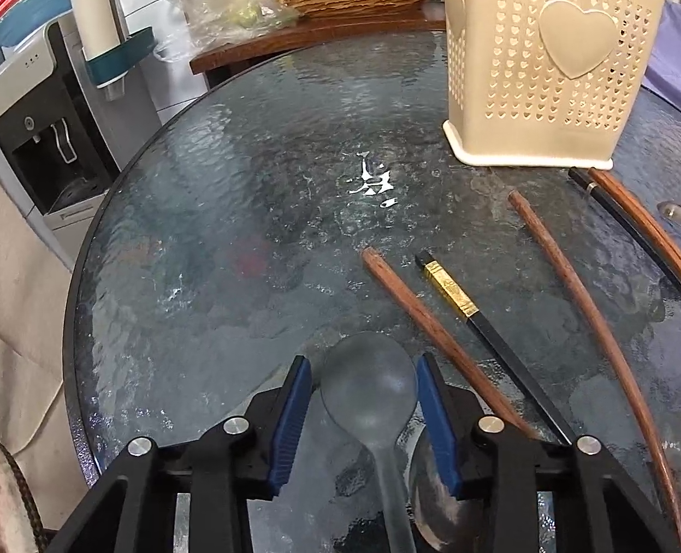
I'd like the distance from the camera to pixel (494, 171). Tell me briefly.

19.6 cm or so.

Please report the distance between the lens and the grey spoon at (372, 390). Tell me briefly.

Roughly 11.9 cm from the viewpoint.

Can you tell how far pixel (510, 31) is from the camera? Tell me briefly.

12.3 cm, roughly.

which of pixel (266, 65) and pixel (195, 212) does the camera see from farther away
Answer in a sentence.

That's pixel (266, 65).

Kindly provide the distance between pixel (443, 419) and the grey spoon at (372, 390). Tell me briefly.

4.2 cm

